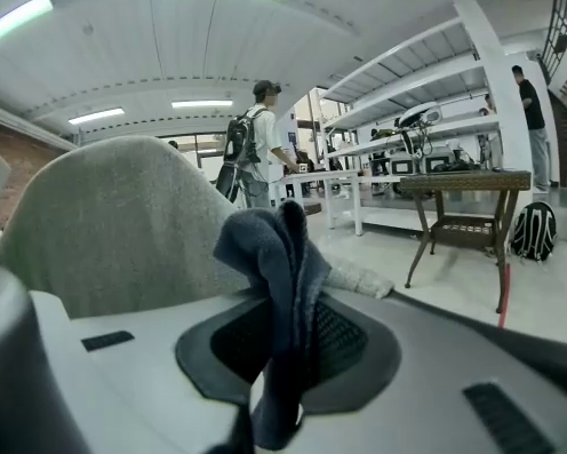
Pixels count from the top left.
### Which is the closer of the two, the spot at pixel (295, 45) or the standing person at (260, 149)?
the standing person at (260, 149)

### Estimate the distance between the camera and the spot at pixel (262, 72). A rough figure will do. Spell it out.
two hundred fifty-one centimetres

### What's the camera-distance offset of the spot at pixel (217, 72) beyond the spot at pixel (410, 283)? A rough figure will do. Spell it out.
one hundred thirty-six centimetres

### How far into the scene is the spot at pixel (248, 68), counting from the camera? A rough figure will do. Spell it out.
two hundred thirty-one centimetres

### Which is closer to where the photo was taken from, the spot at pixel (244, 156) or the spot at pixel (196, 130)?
the spot at pixel (244, 156)

